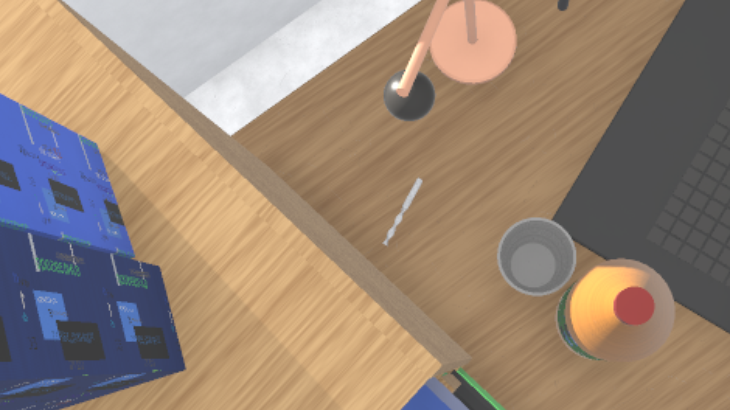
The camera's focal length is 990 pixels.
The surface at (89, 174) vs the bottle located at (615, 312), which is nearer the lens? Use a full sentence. Looking at the surface at (89, 174) and the bottle located at (615, 312), the camera sits closer to the surface at (89, 174).
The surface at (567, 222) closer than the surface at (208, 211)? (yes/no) No
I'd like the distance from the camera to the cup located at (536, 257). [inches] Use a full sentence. The cup located at (536, 257) lies at roughly 42.7 inches from the camera.
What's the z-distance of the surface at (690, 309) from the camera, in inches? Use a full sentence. The surface at (690, 309) appears at a camera distance of 41.4 inches.
